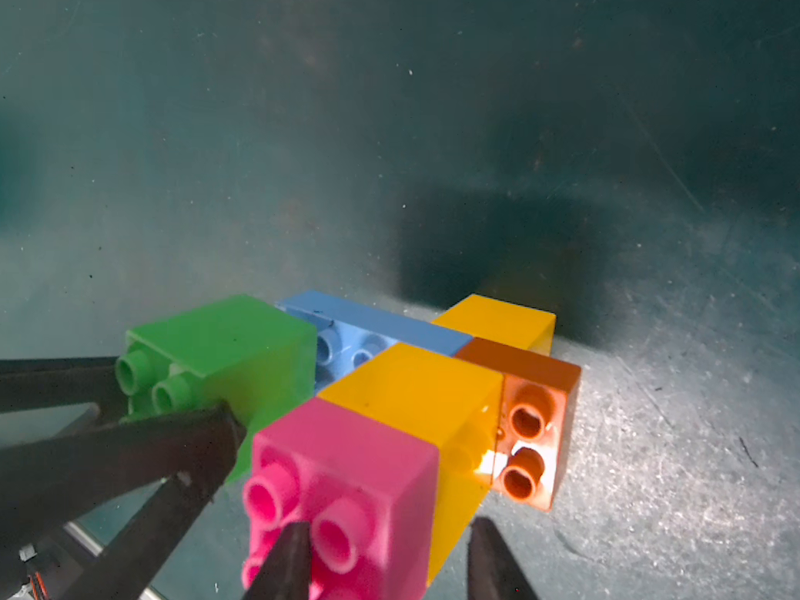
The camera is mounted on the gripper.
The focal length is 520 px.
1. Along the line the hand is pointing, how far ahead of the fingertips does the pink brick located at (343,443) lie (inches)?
Close to 0.4 inches.
